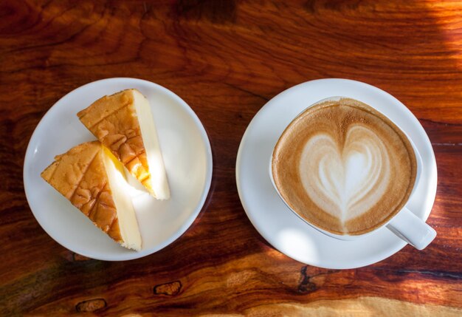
Q: The cup rim at [348, 236] width?
a) 0.067 m
b) 0.103 m
c) 0.043 m
d) 0.161 m
A: b)
Q: Which object is physically larger, the white coffee cup or the cheesecake slice at [130, 137]?
a) the cheesecake slice
b) the white coffee cup
A: b)
Q: Let's figure out how wide the white saucer at [291, 223] is.
a) 0.151 m
b) 0.241 m
c) 0.384 m
A: a)
Q: How far does the cup rim at [348, 236] lie from the point of view of this shot?
a) 0.826 m
b) 1.489 m
c) 0.459 m
d) 0.255 m
A: c)
